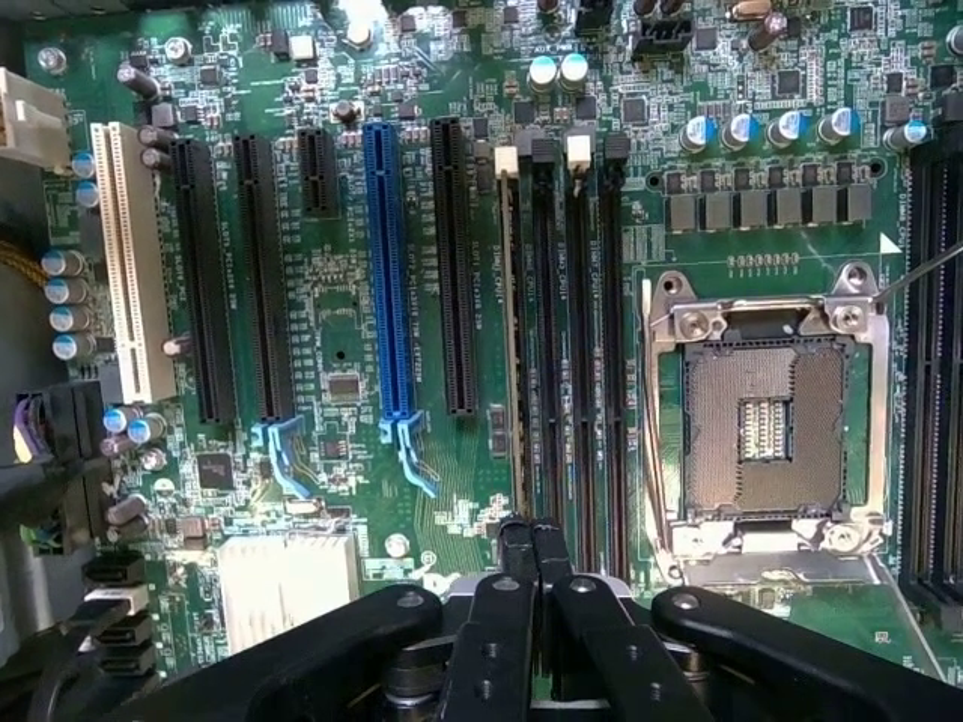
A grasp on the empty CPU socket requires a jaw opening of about 5 cm.
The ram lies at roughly 19 cm from the camera.
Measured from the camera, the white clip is 16 cm away.
